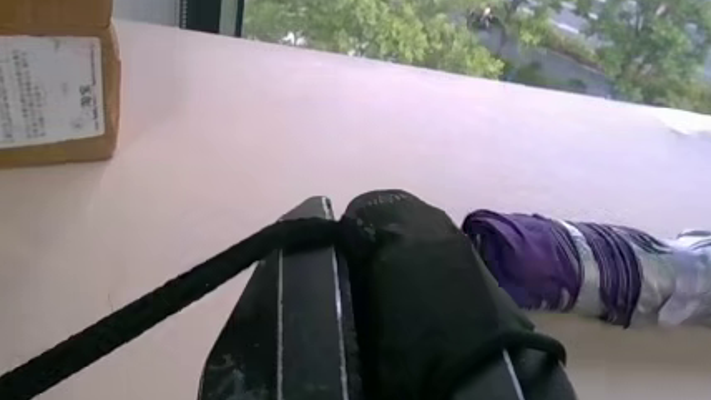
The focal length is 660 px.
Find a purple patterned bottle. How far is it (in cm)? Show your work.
Pixel: (652, 271)
Opposite edges: (633, 325), (643, 231)
Apparent size = √((643 − 633)² + (325 − 231)²) = 95 px
Actual size ≈ 4.7 cm
Depth = focal length × actual size / apparent size = 660 × 4.7 / 95 = 32.7 cm
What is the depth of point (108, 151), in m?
0.380
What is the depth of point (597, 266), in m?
0.300
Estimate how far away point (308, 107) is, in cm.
45.9
